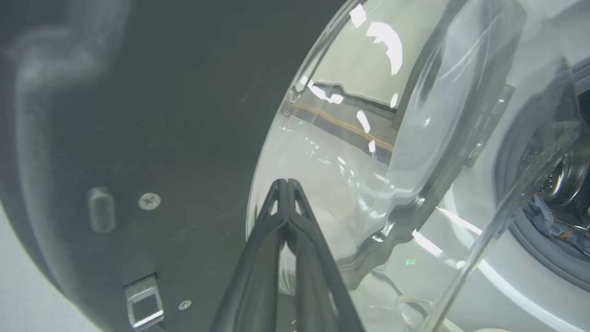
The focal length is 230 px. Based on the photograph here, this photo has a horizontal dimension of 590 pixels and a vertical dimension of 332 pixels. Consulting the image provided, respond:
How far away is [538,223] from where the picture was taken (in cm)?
35.9

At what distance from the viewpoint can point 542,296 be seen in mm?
361
